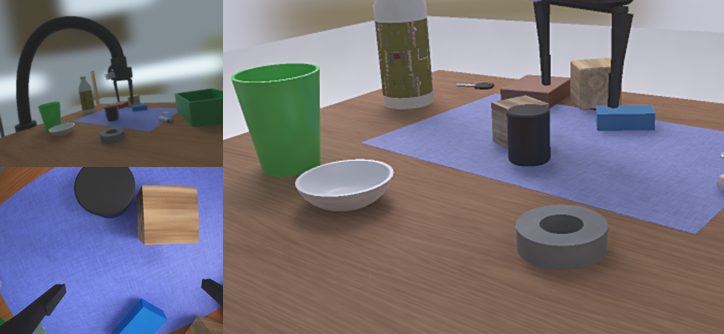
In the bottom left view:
Prompt: How far is the cube located at (167, 214) laterally from where the fingertips are? Report lengths in mm. Use a full sentence.
Response: The left/right gap between the gripper fingers and the cube located at (167, 214) measures 23 mm right.

Prompt: Compute the displacement from the fingertips to the block located at (141, 319) in the end-effector frame. Report lengths in mm. Use a full sentence.
Response: Seen from the gripper's frame, the fingertips reach the block located at (141, 319) by moving 11 mm right, 52 mm down and 29 mm forward.

Prompt: How far forward of the tool tip is the cube located at (167, 214), along the tool axis? Report lengths in mm. Use a full sentence.
Response: The forward offset of the cube located at (167, 214) from the gripper's fingertips along the approach axis is 6 mm.

Prompt: Quick one: gripper-relative move to the coin located at (40, 329), all three components? Report lengths in mm. Use a full sentence.
Response: The move that takes the tool tip to the coin located at (40, 329), in its own frame, is 124 mm left, 95 mm down and 46 mm forward.

